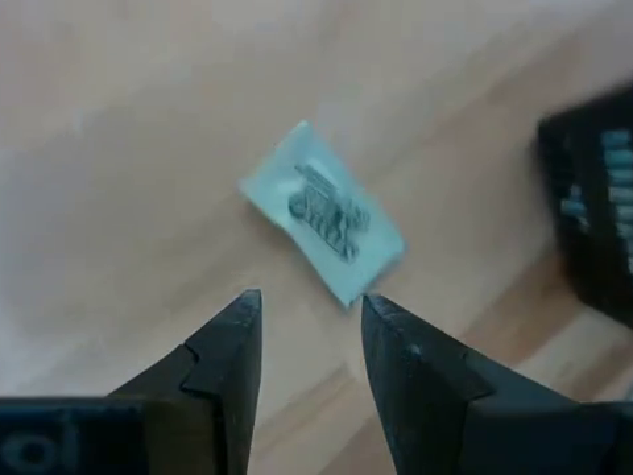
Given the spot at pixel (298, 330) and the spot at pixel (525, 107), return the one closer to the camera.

spot at pixel (298, 330)

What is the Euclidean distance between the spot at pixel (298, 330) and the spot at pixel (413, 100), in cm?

10.0

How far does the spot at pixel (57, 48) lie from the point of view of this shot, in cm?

12.3

